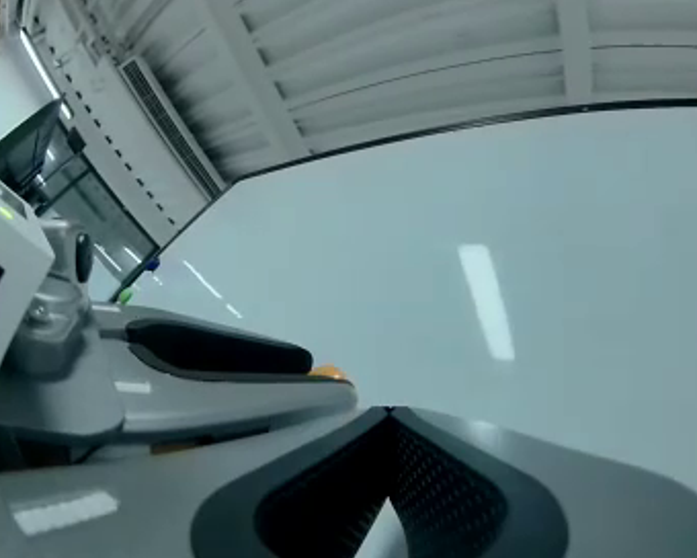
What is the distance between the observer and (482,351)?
13.8 cm

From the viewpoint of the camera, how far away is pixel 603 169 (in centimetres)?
17.2

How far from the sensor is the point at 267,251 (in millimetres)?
317

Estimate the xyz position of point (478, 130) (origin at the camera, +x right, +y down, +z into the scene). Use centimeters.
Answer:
(13.8, -16.2, 29.6)

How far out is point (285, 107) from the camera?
71.17 inches

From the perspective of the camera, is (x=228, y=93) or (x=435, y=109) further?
(x=228, y=93)

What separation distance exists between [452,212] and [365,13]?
150.7 cm

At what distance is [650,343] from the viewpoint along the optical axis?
9.5 cm

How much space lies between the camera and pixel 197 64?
1846 mm

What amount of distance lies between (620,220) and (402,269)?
0.141 meters

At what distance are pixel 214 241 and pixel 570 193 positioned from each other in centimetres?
41.7

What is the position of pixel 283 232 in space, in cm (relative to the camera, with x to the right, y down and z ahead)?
(-6.9, -4.8, 32.8)

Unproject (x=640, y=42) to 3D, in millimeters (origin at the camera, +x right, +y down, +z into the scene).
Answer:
(1092, -913, 680)

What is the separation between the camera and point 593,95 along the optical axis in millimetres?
947

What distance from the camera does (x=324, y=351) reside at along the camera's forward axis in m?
0.187

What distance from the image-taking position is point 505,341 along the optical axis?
135 millimetres

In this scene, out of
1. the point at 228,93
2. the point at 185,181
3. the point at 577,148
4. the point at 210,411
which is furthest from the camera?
the point at 185,181

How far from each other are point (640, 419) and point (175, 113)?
2.814 metres

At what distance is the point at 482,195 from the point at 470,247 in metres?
0.057

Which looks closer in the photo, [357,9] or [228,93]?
[357,9]

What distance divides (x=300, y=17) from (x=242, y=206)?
1.485 metres

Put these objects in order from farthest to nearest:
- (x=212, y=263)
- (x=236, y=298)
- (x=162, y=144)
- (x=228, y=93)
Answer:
(x=162, y=144) > (x=228, y=93) > (x=212, y=263) > (x=236, y=298)
